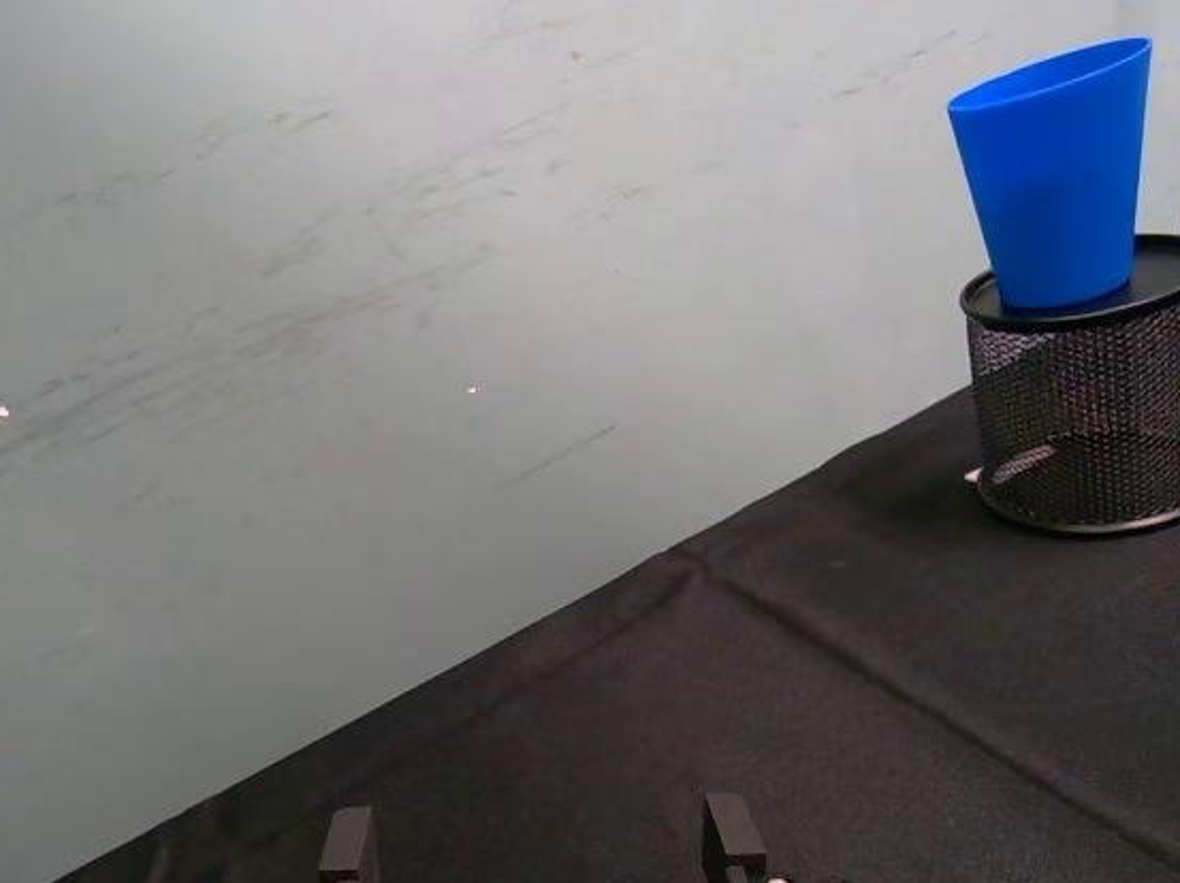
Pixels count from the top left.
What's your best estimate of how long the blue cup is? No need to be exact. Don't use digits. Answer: Ninety-six millimetres.
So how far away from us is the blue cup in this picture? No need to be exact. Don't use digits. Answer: Two hundred ninety-four millimetres.
